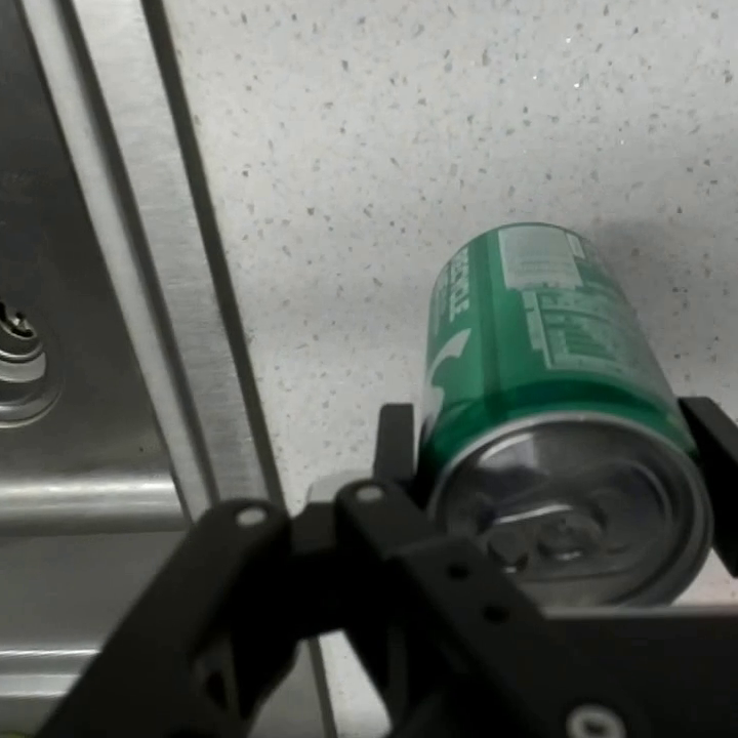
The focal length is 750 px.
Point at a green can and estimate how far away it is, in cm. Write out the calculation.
Position in the image: (559, 467)
Edge pixels: (419, 483), (665, 380)
Size in pixels = sqrt((665 - 419)^2 + (483 - 380)^2) = 267 px
Actual size ≈ 5.3 cm
Distance from the camera = focal length * actual size / size in pixels = 750 * 5.3 / 267 = 14.9 cm
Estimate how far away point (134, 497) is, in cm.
50.0
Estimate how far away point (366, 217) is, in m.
0.282
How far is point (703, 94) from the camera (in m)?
0.252
